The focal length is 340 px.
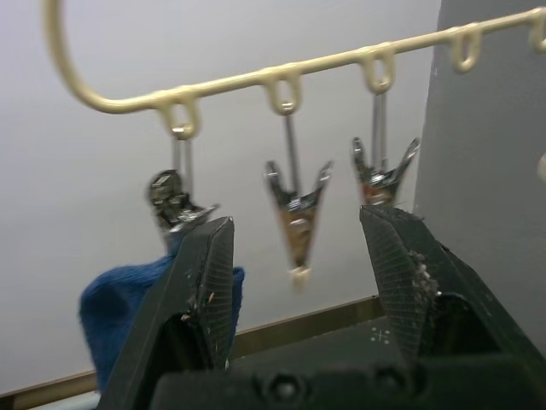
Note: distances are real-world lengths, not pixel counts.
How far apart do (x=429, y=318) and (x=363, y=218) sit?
4.5 centimetres

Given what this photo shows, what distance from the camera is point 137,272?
17.5 cm

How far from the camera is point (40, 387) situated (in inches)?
34.36

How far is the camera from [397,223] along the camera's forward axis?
84 mm

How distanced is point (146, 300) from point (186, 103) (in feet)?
0.396

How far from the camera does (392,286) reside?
0.266 ft

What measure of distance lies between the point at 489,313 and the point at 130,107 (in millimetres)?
165

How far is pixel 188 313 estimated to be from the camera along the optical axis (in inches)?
2.55

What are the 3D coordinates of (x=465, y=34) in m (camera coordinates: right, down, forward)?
(0.090, -0.082, 0.161)

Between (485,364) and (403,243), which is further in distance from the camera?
(403,243)

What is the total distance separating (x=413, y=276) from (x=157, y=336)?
0.052m

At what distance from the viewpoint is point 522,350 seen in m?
0.060

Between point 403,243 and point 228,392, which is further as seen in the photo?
point 403,243

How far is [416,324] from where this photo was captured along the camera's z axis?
0.228 ft

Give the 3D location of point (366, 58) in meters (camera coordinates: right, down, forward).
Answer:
(0.042, -0.071, 0.162)

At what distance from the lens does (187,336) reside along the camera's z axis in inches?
2.62

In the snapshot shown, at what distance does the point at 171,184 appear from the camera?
0.169 m

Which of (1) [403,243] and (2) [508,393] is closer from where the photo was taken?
(2) [508,393]

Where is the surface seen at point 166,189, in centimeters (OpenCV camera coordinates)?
(-5.6, -0.8, 16.7)

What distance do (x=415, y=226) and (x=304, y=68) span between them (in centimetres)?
11.2

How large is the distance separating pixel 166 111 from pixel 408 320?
144 millimetres
